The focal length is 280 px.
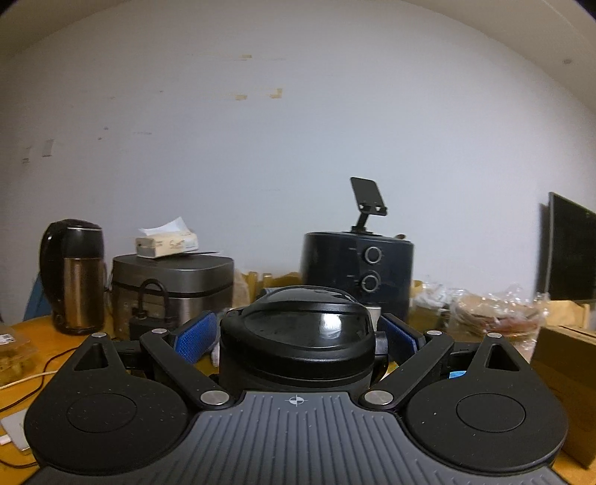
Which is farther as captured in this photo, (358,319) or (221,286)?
(221,286)

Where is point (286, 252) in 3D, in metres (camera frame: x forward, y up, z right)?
(0.991, -0.003, -0.036)

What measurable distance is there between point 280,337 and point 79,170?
4.459 feet

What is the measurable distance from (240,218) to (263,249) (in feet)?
0.465

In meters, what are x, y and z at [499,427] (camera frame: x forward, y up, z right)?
(0.040, -0.040, 0.046)

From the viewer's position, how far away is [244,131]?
3.174ft

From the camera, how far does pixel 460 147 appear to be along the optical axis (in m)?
0.995

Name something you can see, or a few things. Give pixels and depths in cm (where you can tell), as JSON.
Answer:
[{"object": "tissue pack", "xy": [168, 243], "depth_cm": 53.9}, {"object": "rice cooker", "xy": [171, 284]}, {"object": "kettle", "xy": [75, 276], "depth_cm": 49.1}]

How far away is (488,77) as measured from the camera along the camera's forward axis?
978 mm

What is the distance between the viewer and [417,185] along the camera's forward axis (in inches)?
39.27

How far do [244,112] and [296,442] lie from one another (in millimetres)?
1099

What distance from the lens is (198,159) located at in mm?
966

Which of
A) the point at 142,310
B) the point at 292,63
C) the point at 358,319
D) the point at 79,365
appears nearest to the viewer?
the point at 79,365

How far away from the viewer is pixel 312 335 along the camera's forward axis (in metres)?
0.092

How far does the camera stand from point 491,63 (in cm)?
97.4

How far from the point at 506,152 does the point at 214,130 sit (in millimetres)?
1334

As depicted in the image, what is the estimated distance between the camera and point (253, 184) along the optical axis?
97.8 centimetres

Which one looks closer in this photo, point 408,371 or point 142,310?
point 408,371
